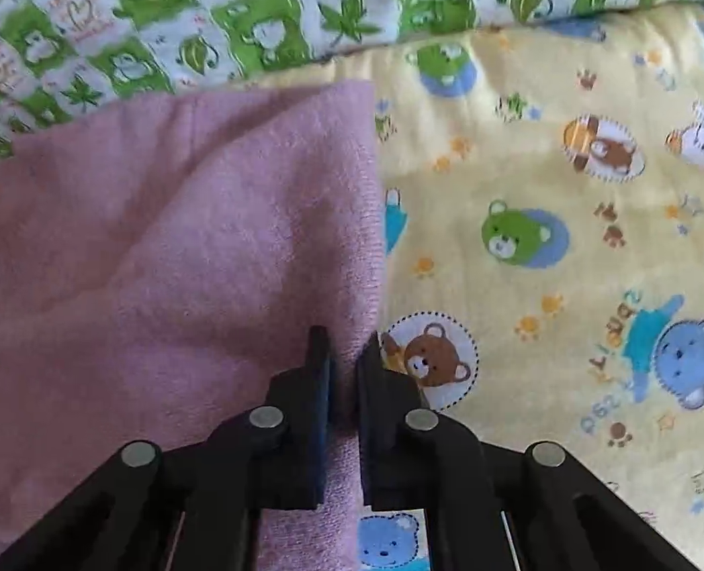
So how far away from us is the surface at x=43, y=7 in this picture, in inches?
4.7 inches
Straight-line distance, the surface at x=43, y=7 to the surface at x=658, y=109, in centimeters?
26.7 centimeters
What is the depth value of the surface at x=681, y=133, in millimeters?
107 millimeters
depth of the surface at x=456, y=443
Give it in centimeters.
7.3 centimeters
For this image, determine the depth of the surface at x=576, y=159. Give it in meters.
0.122 meters
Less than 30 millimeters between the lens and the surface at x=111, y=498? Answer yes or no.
no
